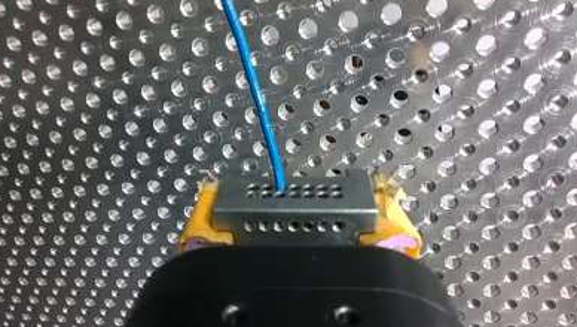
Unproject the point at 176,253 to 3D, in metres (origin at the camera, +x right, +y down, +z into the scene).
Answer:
(-0.079, 0.064, 0.314)

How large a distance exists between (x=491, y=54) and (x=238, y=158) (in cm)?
14.4

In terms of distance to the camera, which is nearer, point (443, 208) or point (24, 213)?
point (443, 208)

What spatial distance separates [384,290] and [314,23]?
0.554 ft

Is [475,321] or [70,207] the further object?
[70,207]

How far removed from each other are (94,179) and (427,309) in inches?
10.94

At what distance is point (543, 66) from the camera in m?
0.20

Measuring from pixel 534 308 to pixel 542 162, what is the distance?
0.308 ft

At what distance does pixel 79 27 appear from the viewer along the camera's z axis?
0.26 metres

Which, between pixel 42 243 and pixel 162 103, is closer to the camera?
pixel 162 103

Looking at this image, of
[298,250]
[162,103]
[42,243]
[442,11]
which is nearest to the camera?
[298,250]

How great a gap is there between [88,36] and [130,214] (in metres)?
0.12

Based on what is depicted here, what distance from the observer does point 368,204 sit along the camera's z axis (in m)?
0.12

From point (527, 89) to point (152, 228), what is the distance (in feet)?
0.80

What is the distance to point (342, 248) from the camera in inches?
3.40

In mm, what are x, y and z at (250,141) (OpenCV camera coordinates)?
(-22, -12, 258)

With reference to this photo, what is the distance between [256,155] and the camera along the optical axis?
0.854 ft

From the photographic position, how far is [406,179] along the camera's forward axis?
0.24 metres

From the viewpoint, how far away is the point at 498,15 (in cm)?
19.6

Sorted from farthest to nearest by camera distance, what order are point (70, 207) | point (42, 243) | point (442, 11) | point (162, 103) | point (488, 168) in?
point (42, 243) → point (70, 207) → point (162, 103) → point (488, 168) → point (442, 11)

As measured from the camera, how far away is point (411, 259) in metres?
0.09

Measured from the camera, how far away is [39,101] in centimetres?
28.7

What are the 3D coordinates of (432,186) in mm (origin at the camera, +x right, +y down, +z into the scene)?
(78, 13, 242)
